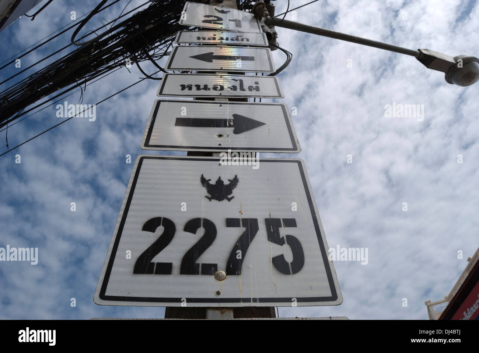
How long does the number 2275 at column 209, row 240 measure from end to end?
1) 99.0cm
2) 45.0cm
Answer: 2
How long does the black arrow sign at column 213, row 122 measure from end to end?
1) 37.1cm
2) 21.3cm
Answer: 1
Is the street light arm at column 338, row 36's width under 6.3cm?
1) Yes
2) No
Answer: 1
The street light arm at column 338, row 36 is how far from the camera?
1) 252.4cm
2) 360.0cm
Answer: 1
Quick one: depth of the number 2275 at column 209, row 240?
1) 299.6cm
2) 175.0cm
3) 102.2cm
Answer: 3
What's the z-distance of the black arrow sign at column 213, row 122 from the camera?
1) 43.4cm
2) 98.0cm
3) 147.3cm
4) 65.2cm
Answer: 3
